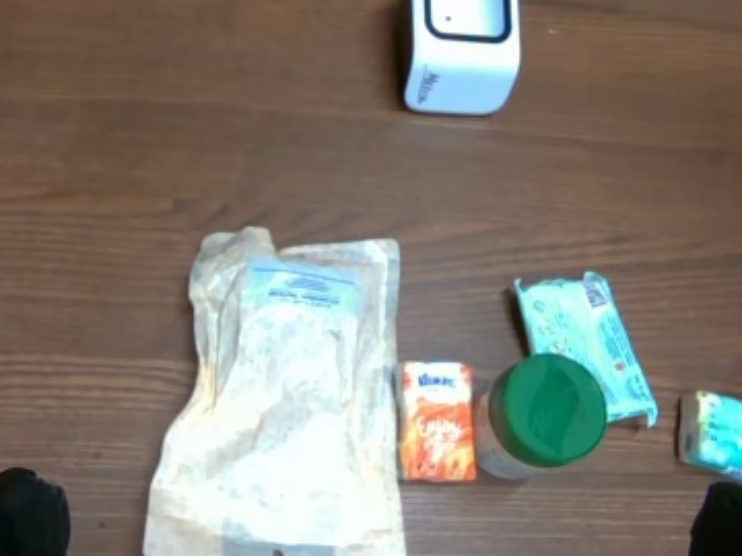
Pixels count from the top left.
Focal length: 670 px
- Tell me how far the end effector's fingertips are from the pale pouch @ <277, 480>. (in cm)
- 32.6 cm
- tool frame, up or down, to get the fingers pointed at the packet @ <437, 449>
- Down
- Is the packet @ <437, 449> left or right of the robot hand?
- Right
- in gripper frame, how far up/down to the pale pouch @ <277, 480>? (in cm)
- Down: 21.7 cm
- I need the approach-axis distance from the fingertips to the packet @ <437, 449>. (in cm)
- 26.5 cm
